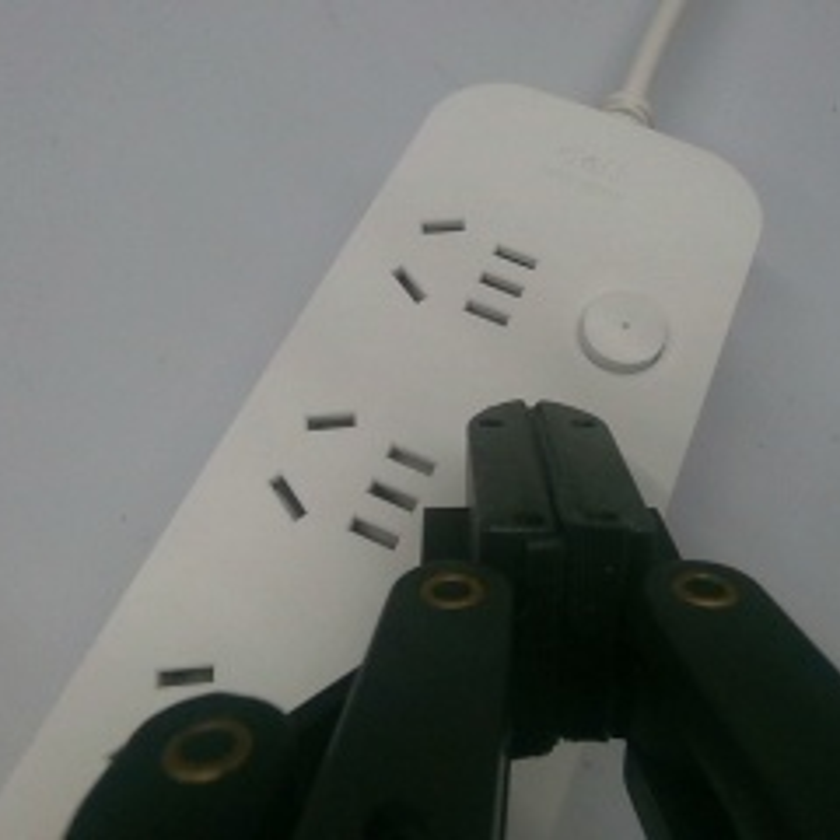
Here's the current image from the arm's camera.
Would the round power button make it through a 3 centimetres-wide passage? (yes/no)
Yes.
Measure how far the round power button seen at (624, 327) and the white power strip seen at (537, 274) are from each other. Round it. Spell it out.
Two centimetres.
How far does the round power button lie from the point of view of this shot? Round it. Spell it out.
Thirteen centimetres.
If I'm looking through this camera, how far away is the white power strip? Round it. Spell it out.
Thirteen centimetres.
